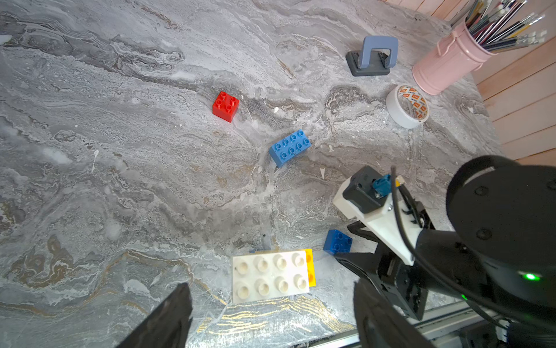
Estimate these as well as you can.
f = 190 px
Q: If you reflected this image in a mirror held along its bottom edge, would the reflection show the small dark blue square brick at (x=338, y=241) to the left or right of the red square brick at (x=225, y=106)?
A: Right.
Q: Is it wrong to say the red square brick at (x=225, y=106) isn't to the right of the small dark blue square brick at (x=338, y=241)?
A: No.
